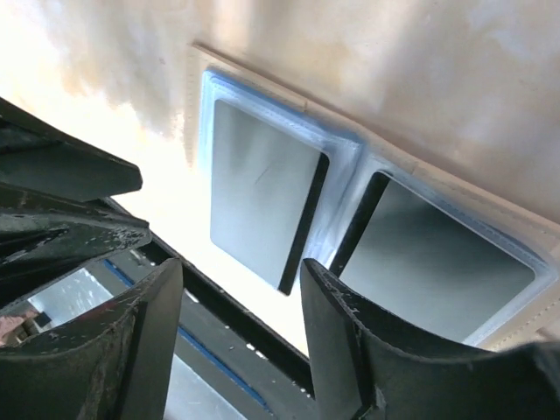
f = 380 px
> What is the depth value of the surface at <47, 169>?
6.0 inches
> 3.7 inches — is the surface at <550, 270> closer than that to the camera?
no
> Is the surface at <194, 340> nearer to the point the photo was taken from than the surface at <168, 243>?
no
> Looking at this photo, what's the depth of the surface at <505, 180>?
4.5 inches
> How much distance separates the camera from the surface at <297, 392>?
10.4 inches
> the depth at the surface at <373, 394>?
2.8 inches
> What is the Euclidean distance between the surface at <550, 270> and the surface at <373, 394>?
3.3 inches
